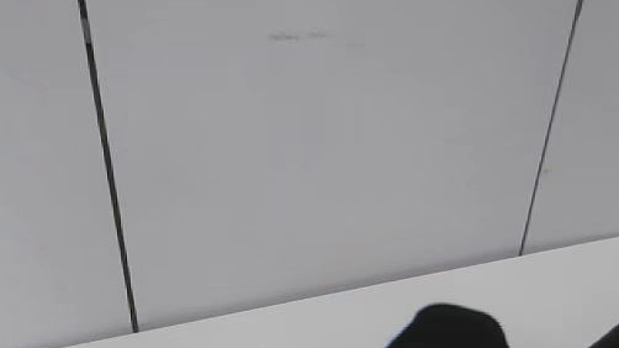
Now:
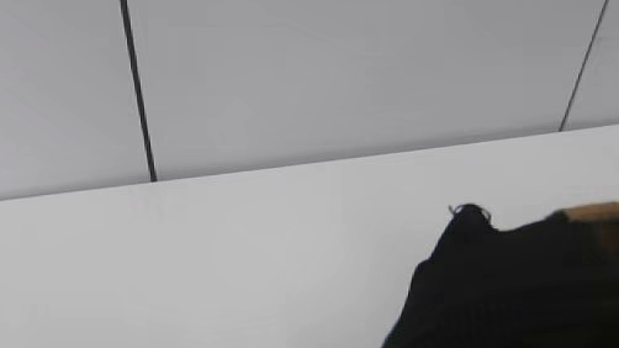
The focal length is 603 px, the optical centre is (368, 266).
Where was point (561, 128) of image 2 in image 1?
[521, 252]
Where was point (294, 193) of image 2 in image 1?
[271, 333]
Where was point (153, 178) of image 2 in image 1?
[135, 329]
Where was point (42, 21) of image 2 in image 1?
[33, 197]
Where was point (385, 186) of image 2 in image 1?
[358, 320]
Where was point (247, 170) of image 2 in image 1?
[226, 313]
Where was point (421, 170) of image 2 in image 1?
[391, 302]
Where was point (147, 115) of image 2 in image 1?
[130, 271]
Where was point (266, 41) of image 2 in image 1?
[241, 198]
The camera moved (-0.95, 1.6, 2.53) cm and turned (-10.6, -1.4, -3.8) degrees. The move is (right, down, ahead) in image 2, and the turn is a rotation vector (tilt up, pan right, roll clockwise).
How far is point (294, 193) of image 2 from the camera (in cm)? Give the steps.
Same point in image 1: (271, 333)
Lens distortion: small
With the camera's turn undone = (271, 333) rotated by (10.6, 1.4, 3.8) degrees = (286, 215)
Shift in y = 215 - 193 = 22 px
Pixels from centre = 215 - 266 = -51 px
Depth = (focal length · move down - pixels from centre · move ahead) / shift = (603 · 1.6 - (-51) · 2.53) / 22 = (964.8 - (-129.03)) / 22 = 1093.83 / 22 = 49.7 cm
